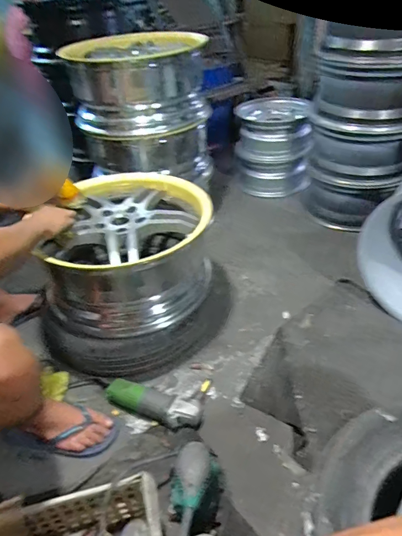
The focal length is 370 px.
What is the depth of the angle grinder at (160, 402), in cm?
94.5
